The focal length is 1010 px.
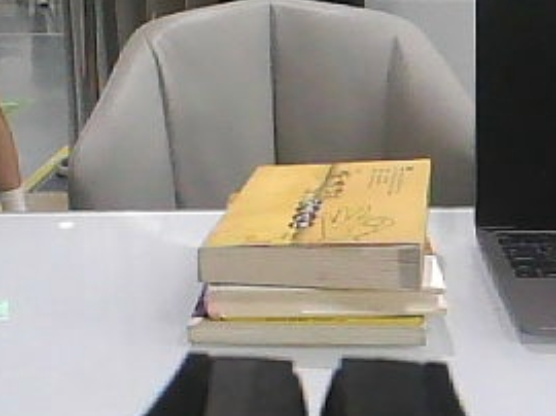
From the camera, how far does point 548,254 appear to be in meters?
0.77

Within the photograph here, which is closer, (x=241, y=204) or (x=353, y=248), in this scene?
(x=353, y=248)

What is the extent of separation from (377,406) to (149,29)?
111.0cm

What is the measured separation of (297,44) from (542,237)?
0.48 metres

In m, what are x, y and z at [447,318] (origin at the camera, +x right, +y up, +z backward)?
(0.115, -0.075, -0.681)

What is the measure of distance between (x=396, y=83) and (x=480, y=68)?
337 mm

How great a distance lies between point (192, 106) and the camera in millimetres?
1159

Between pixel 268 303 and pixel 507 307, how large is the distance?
0.17 metres

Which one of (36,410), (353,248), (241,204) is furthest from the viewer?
(241,204)

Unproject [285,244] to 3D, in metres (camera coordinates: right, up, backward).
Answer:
(0.005, -0.023, -0.636)

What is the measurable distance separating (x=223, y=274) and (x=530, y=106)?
1.038ft

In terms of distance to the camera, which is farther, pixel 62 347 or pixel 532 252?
pixel 532 252

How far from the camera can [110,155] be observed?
1.08 meters

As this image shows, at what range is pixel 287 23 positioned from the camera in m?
1.20

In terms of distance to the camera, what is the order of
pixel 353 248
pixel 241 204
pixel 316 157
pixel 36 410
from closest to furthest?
pixel 36 410, pixel 353 248, pixel 241 204, pixel 316 157

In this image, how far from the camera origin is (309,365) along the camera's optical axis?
2.015 feet

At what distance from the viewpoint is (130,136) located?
1.10 meters

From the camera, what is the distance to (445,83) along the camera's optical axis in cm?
111.4

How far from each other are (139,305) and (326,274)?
0.16m

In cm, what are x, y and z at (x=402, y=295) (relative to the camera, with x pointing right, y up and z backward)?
(7.8, -5.5, -63.3)

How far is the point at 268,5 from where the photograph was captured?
121.7 cm

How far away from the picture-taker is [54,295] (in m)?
0.74
